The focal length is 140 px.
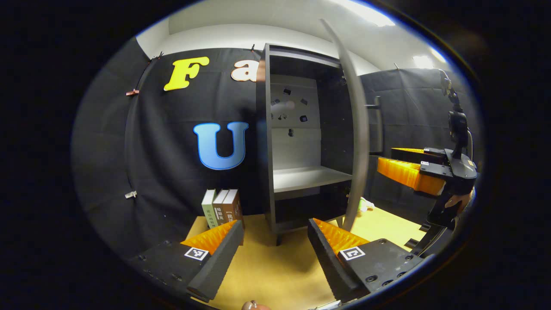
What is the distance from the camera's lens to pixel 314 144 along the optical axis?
77.8 cm

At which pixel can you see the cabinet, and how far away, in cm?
[301, 142], 76.0 cm

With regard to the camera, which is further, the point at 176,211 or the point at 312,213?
the point at 176,211

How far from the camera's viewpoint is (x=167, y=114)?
65.2cm

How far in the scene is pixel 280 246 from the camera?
19.18 inches

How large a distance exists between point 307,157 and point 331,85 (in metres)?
0.48

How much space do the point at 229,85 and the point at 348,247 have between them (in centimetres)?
101.0

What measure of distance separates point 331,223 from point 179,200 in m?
0.95

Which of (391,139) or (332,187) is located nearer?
(332,187)

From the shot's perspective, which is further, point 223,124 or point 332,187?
point 223,124

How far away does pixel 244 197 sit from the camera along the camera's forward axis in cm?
87.3

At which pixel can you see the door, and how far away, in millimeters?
[355,129], 479 millimeters

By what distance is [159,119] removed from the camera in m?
0.63

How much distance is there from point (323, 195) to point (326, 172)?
221 mm

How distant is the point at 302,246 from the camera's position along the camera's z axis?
1.565 feet

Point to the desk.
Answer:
[275,275]

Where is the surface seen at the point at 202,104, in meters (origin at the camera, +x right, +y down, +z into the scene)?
(-0.450, -0.375, 0.736)

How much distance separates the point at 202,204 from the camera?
448 millimetres

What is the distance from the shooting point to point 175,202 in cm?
71.1

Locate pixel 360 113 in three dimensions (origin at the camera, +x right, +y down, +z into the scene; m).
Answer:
(0.338, -0.192, 0.438)
